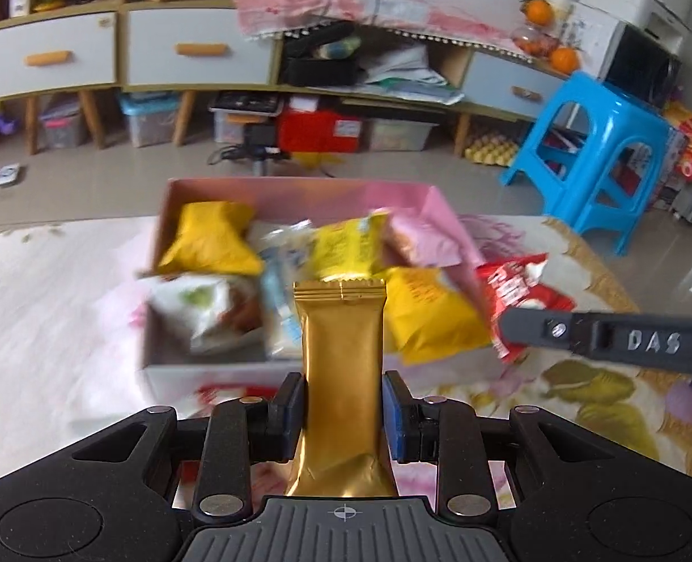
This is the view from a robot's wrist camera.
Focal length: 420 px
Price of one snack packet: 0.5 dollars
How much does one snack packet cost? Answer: One snack packet costs 0.5 dollars.
how far away is the point at [276, 50] from the blue plastic stool at [596, 154]
(in millimetres) Answer: ~839 mm
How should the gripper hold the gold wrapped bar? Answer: Gently, without crushing it.
How far is the gold foil bar at [341, 362] located from the pink box at [291, 187]? (in millimetres) Answer: ~252 mm
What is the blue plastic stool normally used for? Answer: It is normally used for sitting on.
Tell me the distance from the viewpoint to the blue plastic stool at [596, 154]. (in millimetres) Answer: ~911 mm
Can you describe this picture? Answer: A black gripper holds a gold foil-wrapped bar in front of a pink box of colourful packets on a table, with drawers and a blue stool in the background.
camera distance: the pink box at [291, 187] less than the gold foil bar at [341, 362]? Answer yes or no. Answer: no
